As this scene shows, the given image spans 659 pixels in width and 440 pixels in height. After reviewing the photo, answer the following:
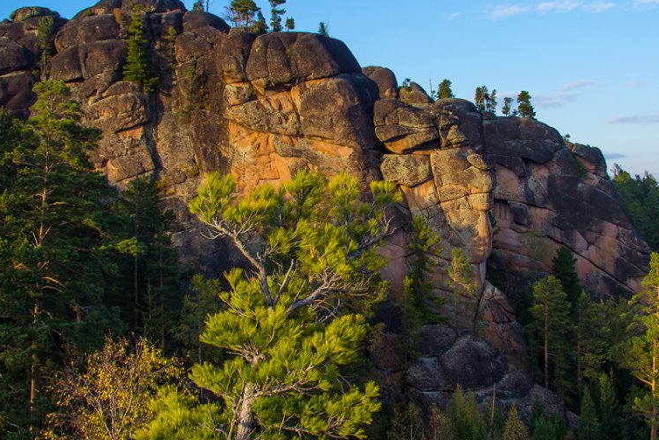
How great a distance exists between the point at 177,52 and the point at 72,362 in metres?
33.2

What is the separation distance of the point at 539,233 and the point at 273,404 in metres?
47.9

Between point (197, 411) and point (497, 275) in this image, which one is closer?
point (197, 411)

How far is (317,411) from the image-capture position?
11.4 m

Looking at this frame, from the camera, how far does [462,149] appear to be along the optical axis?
4659 centimetres

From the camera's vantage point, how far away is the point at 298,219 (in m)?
12.7

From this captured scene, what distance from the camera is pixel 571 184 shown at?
192ft

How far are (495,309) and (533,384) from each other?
21.1 ft

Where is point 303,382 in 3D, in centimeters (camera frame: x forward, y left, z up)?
(1083, 41, -278)

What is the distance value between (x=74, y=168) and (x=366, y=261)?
18.1m

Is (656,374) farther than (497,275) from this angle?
No

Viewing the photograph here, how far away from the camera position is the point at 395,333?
4019 cm

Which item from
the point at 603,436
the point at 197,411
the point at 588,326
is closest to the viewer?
the point at 197,411

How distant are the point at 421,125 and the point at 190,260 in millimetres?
19512

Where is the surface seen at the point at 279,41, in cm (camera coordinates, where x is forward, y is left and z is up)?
(4675, 383, 1375)

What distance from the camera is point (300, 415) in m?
11.4

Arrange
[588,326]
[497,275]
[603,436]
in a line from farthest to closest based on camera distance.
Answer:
[497,275] → [588,326] → [603,436]

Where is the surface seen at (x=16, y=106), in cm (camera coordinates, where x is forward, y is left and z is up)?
(4967, 2427, 896)

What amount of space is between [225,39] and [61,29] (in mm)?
14886

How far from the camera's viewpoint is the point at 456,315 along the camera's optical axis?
4258 centimetres

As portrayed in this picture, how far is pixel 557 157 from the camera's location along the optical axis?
58867mm

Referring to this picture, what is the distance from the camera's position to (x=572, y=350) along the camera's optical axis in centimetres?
4205

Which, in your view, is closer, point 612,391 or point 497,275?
point 612,391
